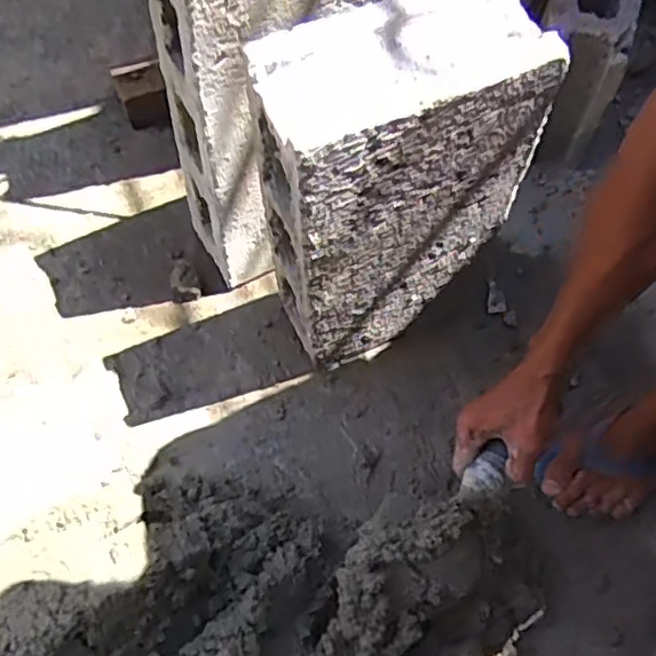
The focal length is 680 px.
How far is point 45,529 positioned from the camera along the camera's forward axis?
0.630 metres

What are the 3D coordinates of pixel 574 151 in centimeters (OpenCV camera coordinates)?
(31.7, -22.6, 88.3)

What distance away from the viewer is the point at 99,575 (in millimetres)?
560

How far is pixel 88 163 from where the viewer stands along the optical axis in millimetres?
880

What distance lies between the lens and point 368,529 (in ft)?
1.871

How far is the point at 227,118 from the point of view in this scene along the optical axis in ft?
1.951

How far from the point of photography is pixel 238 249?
0.750 m

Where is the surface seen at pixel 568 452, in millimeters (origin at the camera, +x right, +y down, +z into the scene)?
(255, 132, 709)

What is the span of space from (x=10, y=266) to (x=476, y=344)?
0.552m

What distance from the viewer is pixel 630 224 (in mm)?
449

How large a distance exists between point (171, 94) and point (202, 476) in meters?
0.378

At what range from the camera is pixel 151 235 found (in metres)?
0.839

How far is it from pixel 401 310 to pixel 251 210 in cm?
18.6

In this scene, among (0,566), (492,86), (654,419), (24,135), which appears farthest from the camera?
(24,135)

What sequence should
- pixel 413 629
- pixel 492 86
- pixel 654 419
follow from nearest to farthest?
pixel 492 86, pixel 413 629, pixel 654 419

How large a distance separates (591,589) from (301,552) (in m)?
0.300

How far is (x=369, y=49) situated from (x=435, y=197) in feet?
0.411

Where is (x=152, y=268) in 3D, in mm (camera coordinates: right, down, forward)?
(-207, -70, 826)

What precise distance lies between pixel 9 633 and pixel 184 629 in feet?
0.452

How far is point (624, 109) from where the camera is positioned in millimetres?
950

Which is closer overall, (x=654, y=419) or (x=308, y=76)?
(x=308, y=76)

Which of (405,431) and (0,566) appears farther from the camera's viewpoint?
(405,431)

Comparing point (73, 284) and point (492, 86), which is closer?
point (492, 86)
